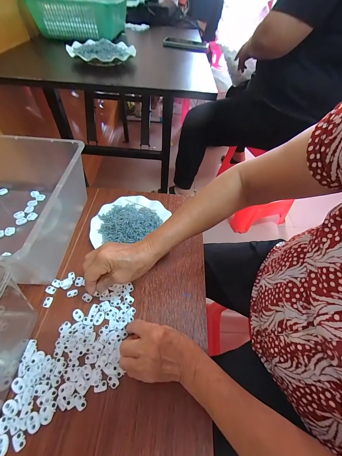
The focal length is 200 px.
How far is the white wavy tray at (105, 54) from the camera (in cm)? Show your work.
Opposite edges: (66, 51), (136, 51)
Real span ≈ 19.4 cm
Span in the image = 136 - 66 = 70 px
Distance = focal length × real span / span in the image = 200 × 19.4 / 70 = 55.4 cm
